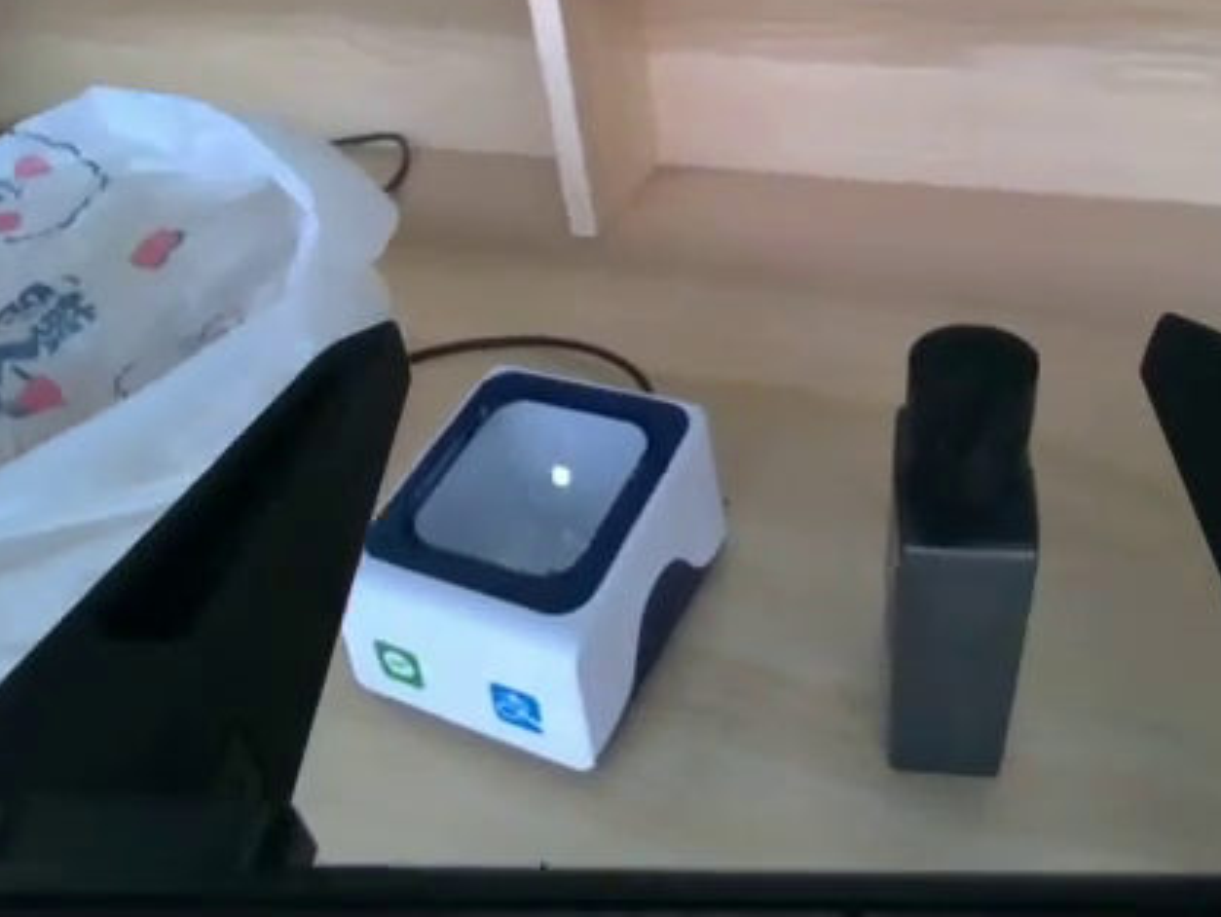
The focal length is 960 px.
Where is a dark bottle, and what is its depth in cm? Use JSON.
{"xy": [962, 632], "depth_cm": 22.3}
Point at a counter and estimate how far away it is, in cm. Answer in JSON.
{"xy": [760, 816], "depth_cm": 26.2}
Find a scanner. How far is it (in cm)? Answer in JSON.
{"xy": [547, 562], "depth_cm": 26.5}
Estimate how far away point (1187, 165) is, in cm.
48.3
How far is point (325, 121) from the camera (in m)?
0.67
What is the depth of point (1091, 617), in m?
0.30
